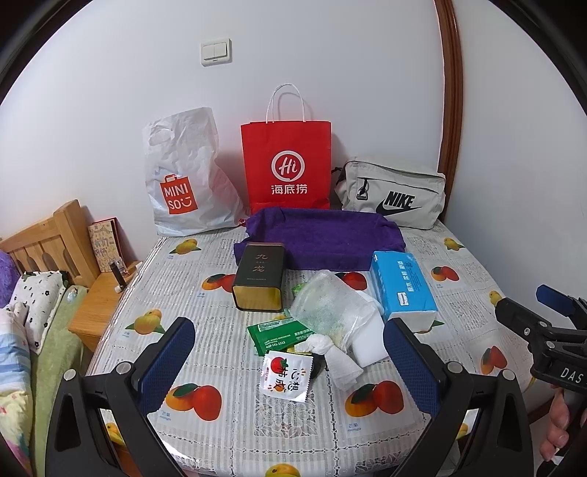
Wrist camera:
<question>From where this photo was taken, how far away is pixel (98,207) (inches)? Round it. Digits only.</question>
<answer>25</answer>
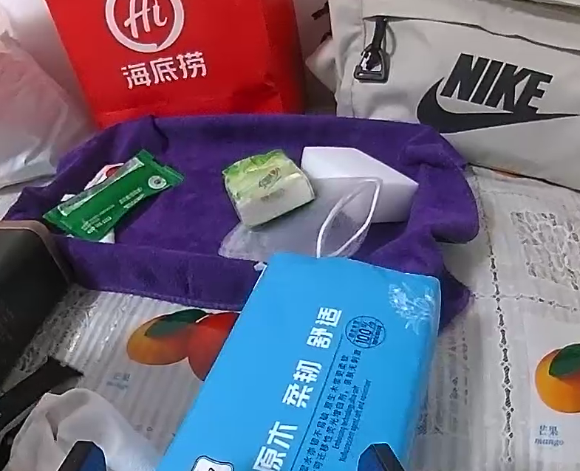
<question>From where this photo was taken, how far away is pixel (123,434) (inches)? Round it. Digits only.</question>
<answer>7</answer>
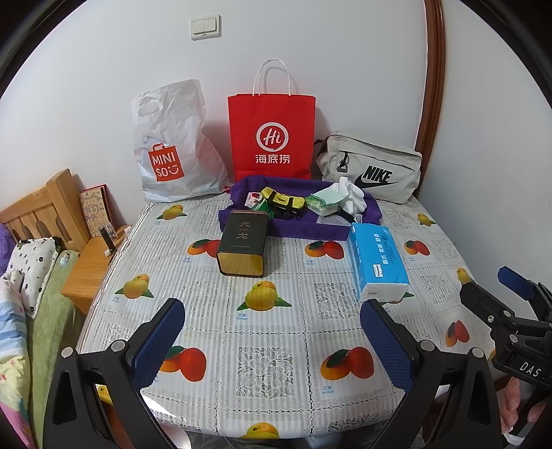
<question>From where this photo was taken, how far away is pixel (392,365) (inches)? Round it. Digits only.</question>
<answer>3</answer>
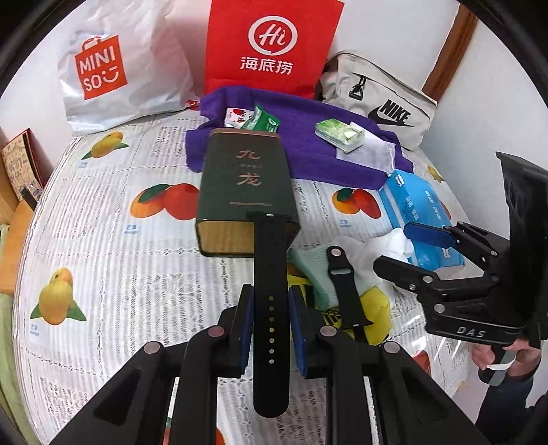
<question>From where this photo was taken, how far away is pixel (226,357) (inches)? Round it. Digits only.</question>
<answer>3</answer>
